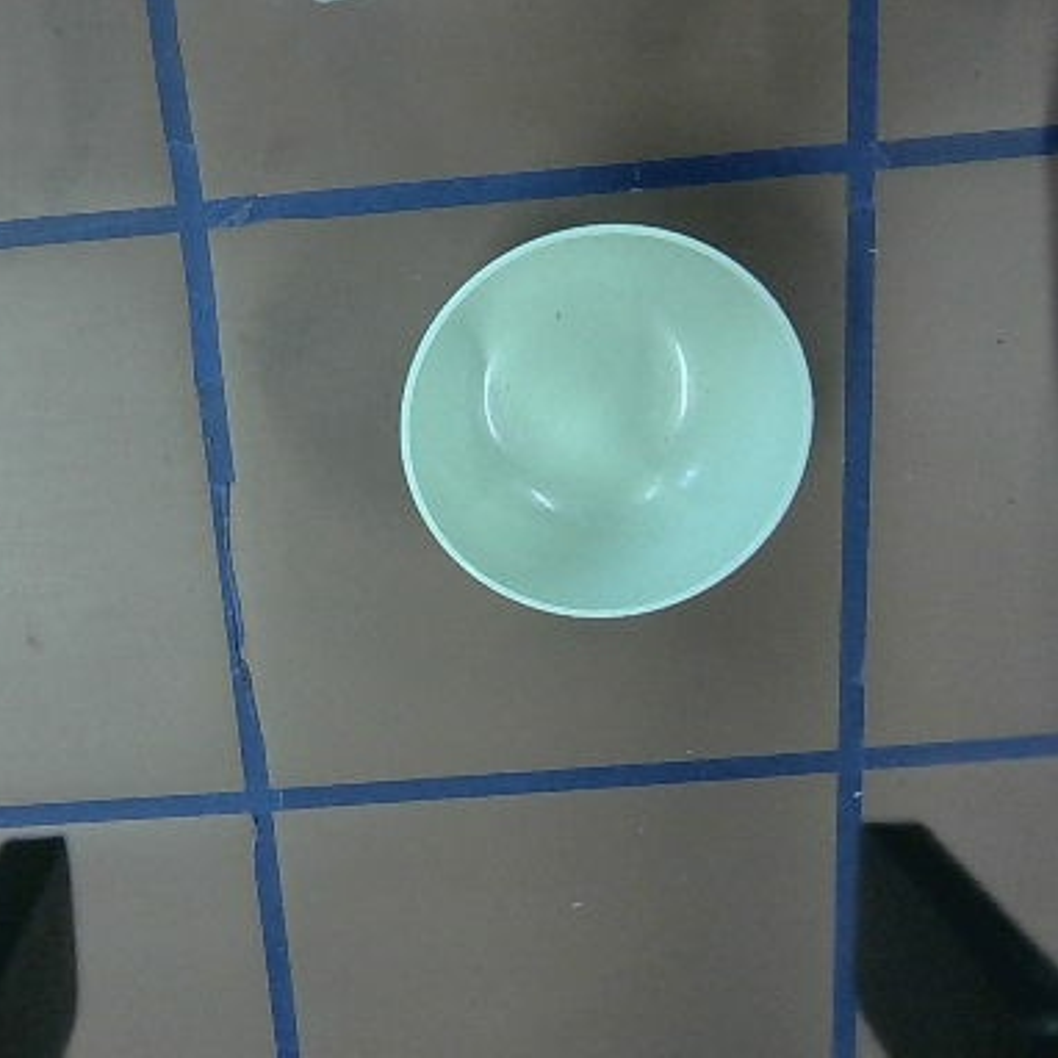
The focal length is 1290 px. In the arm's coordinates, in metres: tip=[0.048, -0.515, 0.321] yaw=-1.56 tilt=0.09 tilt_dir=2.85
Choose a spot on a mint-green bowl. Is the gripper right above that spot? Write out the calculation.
Mint-green bowl: at (610, 408)
Spot straight below the gripper: (420, 403)
Error right in the picture ≈ 0.071 m
Error up in the picture ≈ -0.012 m
Picture right, in the arm's axes = (cos(yaw), sin(yaw)) = (cos(-1.56), sin(-1.56)) = (0.011, -1.000)
Picture up, in the arm's axes = (-sin(yaw), cos(yaw)) = (1.000, 0.011)
Move = error right * picture right + error up * picture up = 0.071 * (0.011, -1.000) + (-0.012) * (1.000, 0.011) = (-0.011, -0.071) m
Goal = tip + move = (0.048, -0.515) + (-0.011, -0.071) = (0.037, -0.586) m
Distance to move = sqrt((-0.011)^2 + (-0.071)^2) = 0.072 m
Lined up (within 0.02 m)? 0.072 >= 0.02, so no
